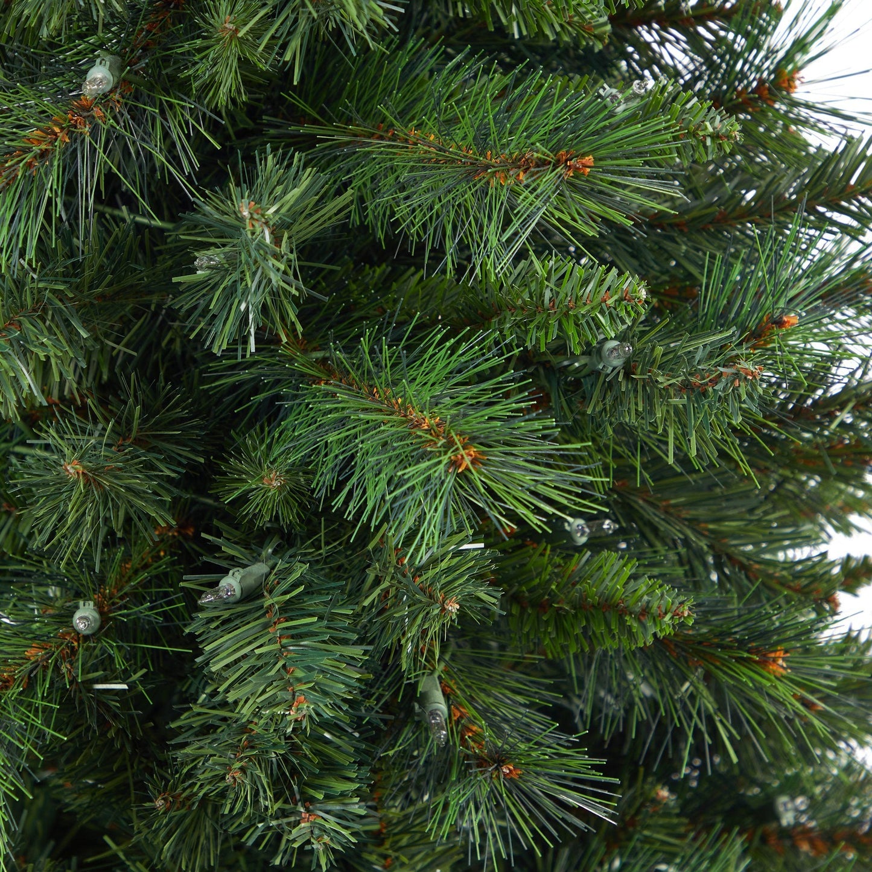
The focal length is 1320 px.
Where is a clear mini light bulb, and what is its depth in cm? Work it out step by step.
Pixel: (433, 708)
Opposite edges: (427, 675), (441, 746)
Size in pixels = sqrt((441 - 427)**2 + (746 - 675)**2) = 72 px
Actual size ~ 3.4 cm
Depth = focal length * actual size / size in pixels = 1320 * 3.4 / 72 = 62.3 cm
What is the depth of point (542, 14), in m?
0.604
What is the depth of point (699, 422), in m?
0.579
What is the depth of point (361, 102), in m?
0.611
